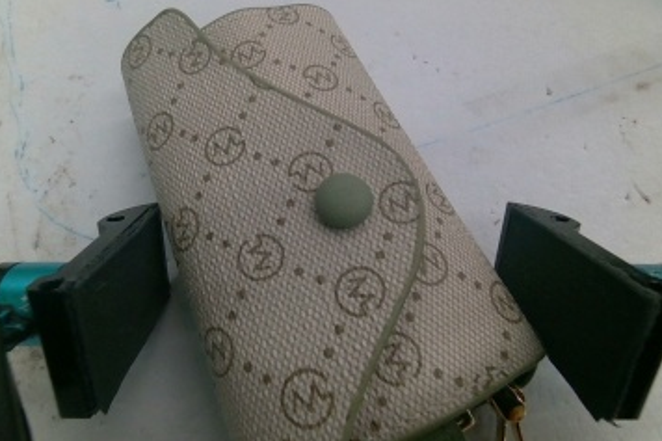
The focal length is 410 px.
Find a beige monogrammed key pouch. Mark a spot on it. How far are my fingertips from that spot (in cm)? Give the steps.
Where the fingertips would meet: at (328, 248), depth ≈ 11.4 cm
Beige monogrammed key pouch: at (367, 332), depth ≈ 6.4 cm
Ahead = object depth − fingertip depth = 6.4 − 11.4 = -5.0 cm
Right of the fingertips ≈ 0.2 cm
Down from the fingertips ≈ 1.0 cm
Total distance = √(ahead² + right² + down²) = √((-5.0)² + 0.2² + 1.0²) = 5.1 cm
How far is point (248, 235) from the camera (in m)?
0.073
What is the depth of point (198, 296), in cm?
7.4
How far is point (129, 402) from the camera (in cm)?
8.7
